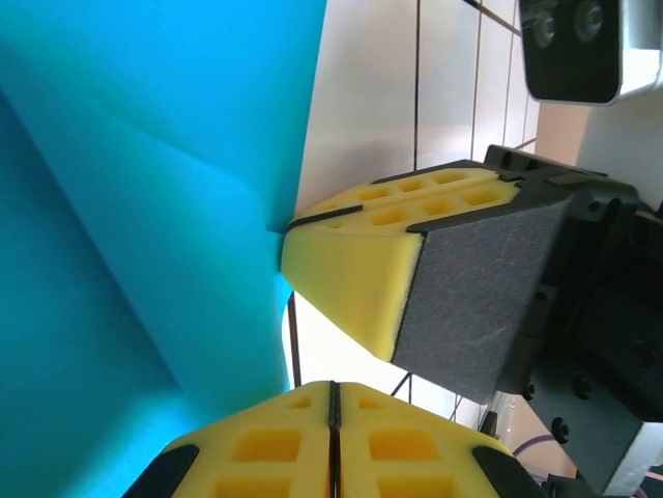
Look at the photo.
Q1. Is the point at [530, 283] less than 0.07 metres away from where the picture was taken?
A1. No.

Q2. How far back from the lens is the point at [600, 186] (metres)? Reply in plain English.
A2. Relative to the camera, the point at [600, 186] sits at a depth of 0.100 metres.

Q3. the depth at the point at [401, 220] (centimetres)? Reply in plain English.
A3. The depth of the point at [401, 220] is 11.0 centimetres.

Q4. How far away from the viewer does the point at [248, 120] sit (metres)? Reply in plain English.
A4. The point at [248, 120] is at a depth of 0.105 metres.

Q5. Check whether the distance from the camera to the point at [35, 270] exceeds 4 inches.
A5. No.

